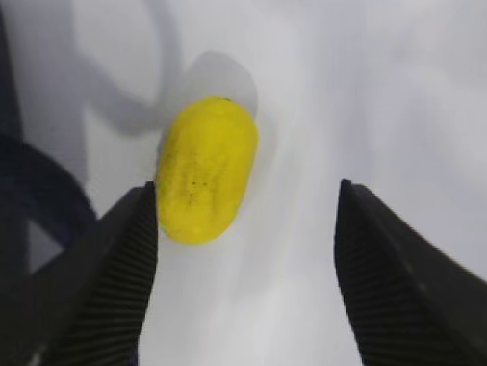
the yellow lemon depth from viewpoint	8.9 inches
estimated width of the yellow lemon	1.8 inches
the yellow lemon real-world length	2.9 inches
